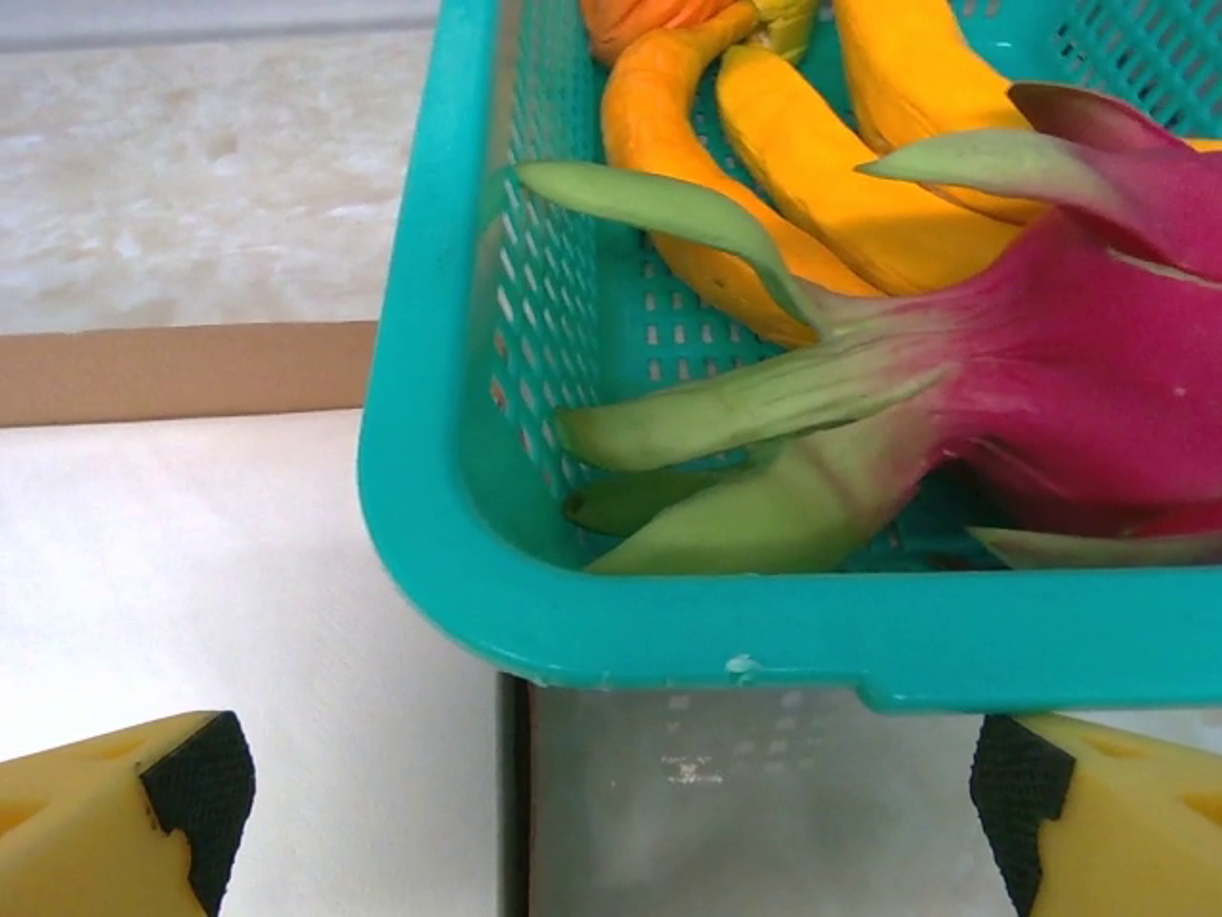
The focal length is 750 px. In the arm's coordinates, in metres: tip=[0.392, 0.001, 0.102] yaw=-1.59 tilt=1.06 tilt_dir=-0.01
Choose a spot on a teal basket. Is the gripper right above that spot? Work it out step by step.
Teal basket: at (461, 381)
Where the gripper would land: (616, 750)
Gap right in the picture ≈ -0.021 m
Gap up in the picture ≈ 0.047 m
Picture right, in the arm's axes = (cos(yaw), sin(yaw)) = (cos(-1.59), sin(-1.59)) = (-0.019, -1.000)
Picture up, in the arm's axes = (-sin(yaw), cos(yaw)) = (1.000, -0.019)
Move = gap right × picture right + gap up × picture up = -0.021 × (-0.019, -1.000) + 0.047 × (1.000, -0.019) = (0.047, 0.020) m
New position = tip + move = (0.392, 0.001) + (0.047, 0.020) = (0.439, 0.021) m
Distance to move = √(0.047² + 0.020²) = 0.051 m
Lined up (within 0.02 m)? 0.051 ≥ 0.02, so no
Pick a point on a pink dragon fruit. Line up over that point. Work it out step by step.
Pink dragon fruit: at (1089, 362)
Where the gripper would land: (616, 750)
Gap right in the picture ≈ 0.087 m
Gap up in the picture ≈ 0.069 m
Picture right, in the arm's axes = (cos(yaw), sin(yaw)) = (cos(-1.59), sin(-1.59)) = (-0.019, -1.000)
Picture up, in the arm's axes = (-sin(yaw), cos(yaw)) = (1.000, -0.019)
Move = gap right × picture right + gap up × picture up = 0.087 × (-0.019, -1.000) + 0.069 × (1.000, -0.019) = (0.067, -0.088) m
New position = tip + move = (0.392, 0.001) + (0.067, -0.088) = (0.459, -0.087) m
Distance to move = √(0.067² + (-0.088)²) = 0.111 m
Lined up before moving (within 0.02 m)? 0.111 ≥ 0.02, so no
